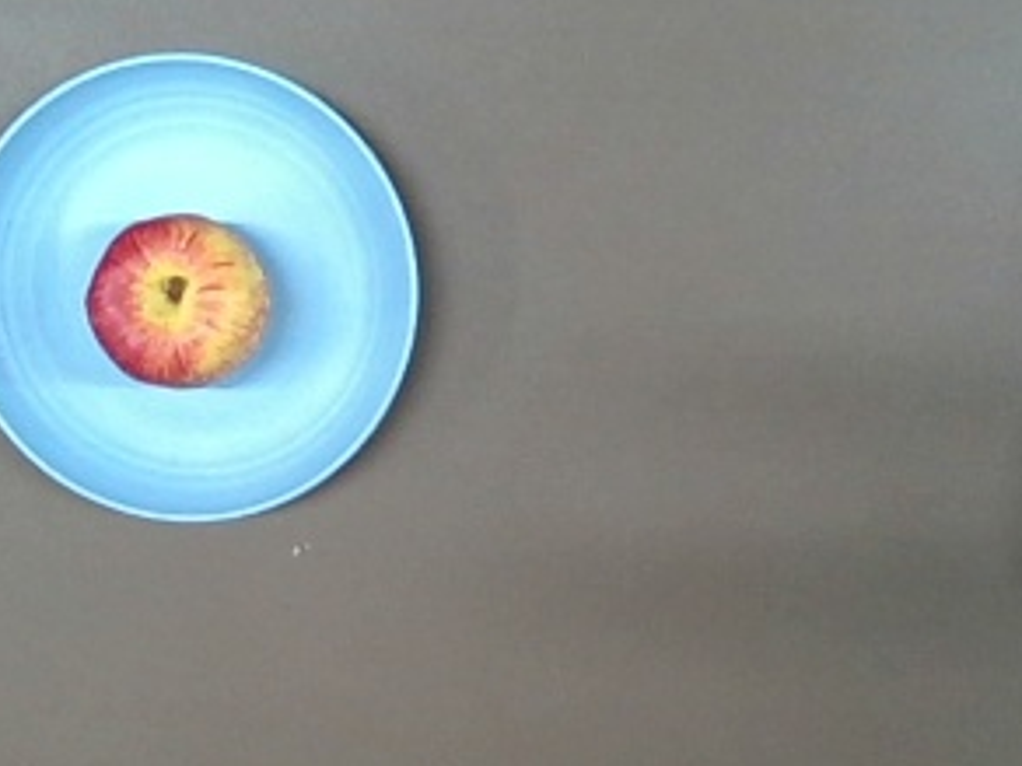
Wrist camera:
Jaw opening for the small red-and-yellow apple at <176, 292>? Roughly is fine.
7cm
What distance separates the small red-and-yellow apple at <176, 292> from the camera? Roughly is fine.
54cm
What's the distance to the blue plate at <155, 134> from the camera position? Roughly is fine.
58cm
